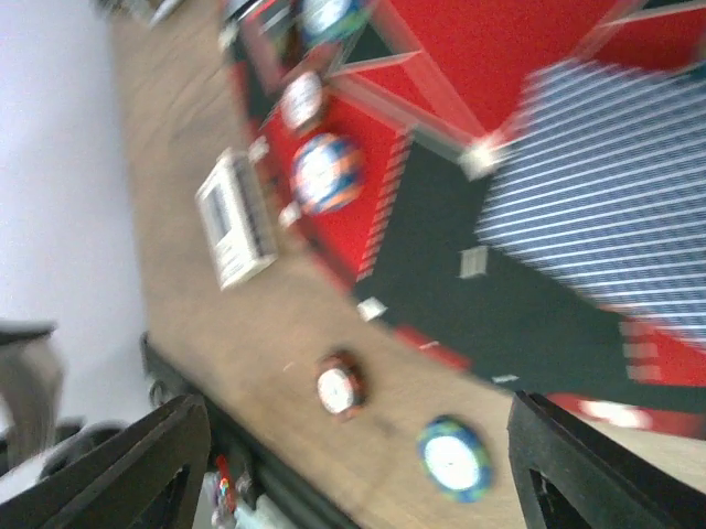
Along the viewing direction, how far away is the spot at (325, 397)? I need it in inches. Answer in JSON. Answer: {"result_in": 11.0}
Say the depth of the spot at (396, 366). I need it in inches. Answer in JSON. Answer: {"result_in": 9.5}
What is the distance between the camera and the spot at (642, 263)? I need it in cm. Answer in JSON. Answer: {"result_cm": 13.0}
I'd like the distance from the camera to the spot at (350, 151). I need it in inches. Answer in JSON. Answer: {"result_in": 9.0}
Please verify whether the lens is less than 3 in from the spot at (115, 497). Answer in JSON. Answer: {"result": true}
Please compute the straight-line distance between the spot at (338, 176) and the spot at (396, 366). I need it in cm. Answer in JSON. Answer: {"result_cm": 10.9}
